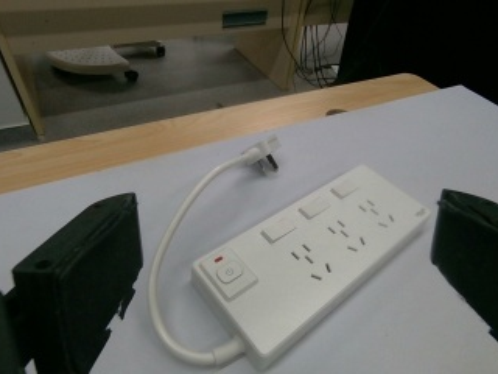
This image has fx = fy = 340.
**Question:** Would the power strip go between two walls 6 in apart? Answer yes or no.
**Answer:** yes

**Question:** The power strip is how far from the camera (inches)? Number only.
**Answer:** 10.6

